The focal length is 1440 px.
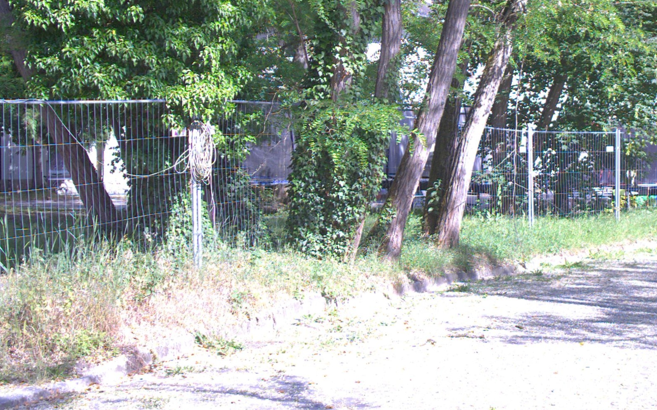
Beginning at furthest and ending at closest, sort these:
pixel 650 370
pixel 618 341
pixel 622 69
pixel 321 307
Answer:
1. pixel 622 69
2. pixel 321 307
3. pixel 618 341
4. pixel 650 370

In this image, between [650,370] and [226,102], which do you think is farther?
[226,102]

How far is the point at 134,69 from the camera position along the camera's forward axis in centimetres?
1349

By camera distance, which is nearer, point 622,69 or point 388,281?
point 388,281

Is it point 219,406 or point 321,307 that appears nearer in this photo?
point 219,406

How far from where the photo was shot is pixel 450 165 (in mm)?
19593

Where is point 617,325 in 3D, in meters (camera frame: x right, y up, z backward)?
(2.65, -1.10, -13.17)

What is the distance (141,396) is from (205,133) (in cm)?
464

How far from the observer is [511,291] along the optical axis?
54.3 feet

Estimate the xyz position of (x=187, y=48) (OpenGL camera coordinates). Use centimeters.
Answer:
(-131, 145, -1340)

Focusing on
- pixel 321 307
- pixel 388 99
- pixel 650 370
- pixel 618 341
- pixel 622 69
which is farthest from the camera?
pixel 622 69

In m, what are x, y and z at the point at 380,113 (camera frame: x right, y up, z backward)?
(0.52, 0.92, -14.51)

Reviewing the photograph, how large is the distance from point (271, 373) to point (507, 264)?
9.59 metres

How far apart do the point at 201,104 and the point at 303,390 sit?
449 centimetres

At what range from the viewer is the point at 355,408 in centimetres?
898

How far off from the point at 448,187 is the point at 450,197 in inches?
5.6

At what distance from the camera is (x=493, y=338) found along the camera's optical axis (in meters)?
12.2

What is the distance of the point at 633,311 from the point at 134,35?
5634mm

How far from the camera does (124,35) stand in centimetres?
1336

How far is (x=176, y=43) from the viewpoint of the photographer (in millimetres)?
13466

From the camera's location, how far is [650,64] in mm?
27477

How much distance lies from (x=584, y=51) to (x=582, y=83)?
2.09 feet

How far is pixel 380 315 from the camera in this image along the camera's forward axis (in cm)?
1467
